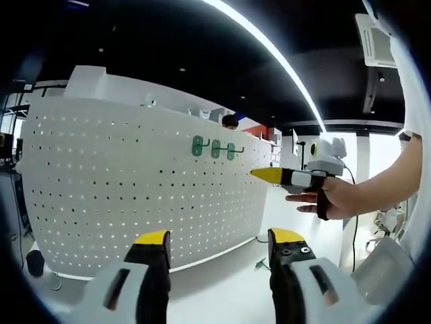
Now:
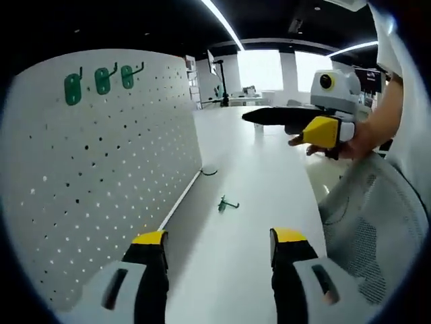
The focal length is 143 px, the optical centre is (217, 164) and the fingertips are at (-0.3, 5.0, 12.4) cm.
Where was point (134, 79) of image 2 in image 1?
[234, 155]
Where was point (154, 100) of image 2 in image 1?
[243, 173]
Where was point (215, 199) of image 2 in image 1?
[256, 259]
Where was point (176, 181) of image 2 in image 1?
[229, 237]
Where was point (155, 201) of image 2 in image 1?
[207, 242]
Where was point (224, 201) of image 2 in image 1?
[262, 262]
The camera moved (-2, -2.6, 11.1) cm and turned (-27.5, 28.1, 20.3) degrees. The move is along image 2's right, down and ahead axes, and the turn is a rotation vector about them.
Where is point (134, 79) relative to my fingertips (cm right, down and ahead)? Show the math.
Match in image 1: (234, 155)
Lens distortion: too large to triangulate
Depth ≈ 18.6 cm
Right of the camera ≈ -14.6 cm
Down from the camera ≈ -14.9 cm
Offset = (right, down, depth) - fingertips = (-14.6, -14.9, 18.6) - (-0.3, 5.0, 12.4) = (-14.3, -19.9, 6.2) cm
Would the fingertips close on that exact spot? no
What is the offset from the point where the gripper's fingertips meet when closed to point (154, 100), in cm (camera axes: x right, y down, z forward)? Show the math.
Match in image 1: (243, 173)
Lens distortion: too large to triangulate
Depth ≈ 24.7 cm
Right of the camera ≈ -12.7 cm
Down from the camera ≈ -12.9 cm
Offset = (right, down, depth) - fingertips = (-12.7, -12.9, 24.7) - (-0.3, 5.0, 12.4) = (-12.4, -17.9, 12.3) cm
Would the fingertips close on that exact spot? no
